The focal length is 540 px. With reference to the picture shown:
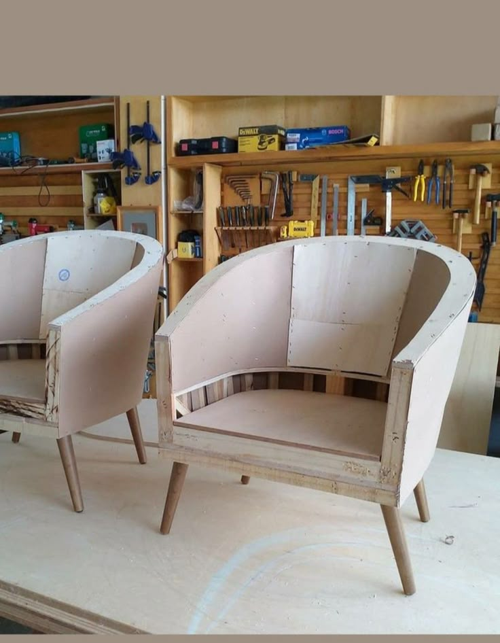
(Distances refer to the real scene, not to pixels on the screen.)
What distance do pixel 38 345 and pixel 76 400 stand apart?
0.63 m

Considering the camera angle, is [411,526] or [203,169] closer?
[411,526]

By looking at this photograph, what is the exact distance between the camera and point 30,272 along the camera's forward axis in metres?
2.04

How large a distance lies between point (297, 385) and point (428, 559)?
24.6 inches

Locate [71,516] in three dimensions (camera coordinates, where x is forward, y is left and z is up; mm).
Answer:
(1553, 509, -555)

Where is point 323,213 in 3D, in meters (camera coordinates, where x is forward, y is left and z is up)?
(3.19, -0.43, 0.64)

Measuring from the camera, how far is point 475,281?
4.30 feet

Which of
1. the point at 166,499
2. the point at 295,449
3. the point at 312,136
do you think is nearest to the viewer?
the point at 295,449

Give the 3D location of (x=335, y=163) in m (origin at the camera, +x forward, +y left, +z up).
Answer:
(3.19, -0.50, 0.93)

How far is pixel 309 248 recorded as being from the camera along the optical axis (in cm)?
172

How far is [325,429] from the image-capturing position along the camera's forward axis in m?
1.29

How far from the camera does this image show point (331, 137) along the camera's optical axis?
9.99ft

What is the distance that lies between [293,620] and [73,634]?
0.48 m

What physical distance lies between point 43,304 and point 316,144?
1.79 metres

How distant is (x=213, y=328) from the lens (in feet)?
4.97

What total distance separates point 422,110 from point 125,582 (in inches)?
108

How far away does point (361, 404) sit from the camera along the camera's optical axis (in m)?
1.51

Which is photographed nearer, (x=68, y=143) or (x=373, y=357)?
(x=373, y=357)

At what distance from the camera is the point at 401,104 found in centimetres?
301

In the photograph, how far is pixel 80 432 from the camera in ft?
7.22

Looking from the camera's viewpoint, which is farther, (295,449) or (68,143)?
(68,143)

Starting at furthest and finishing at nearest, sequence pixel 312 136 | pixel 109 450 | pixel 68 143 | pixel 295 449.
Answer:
pixel 68 143
pixel 312 136
pixel 109 450
pixel 295 449

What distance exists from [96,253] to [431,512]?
4.67 feet
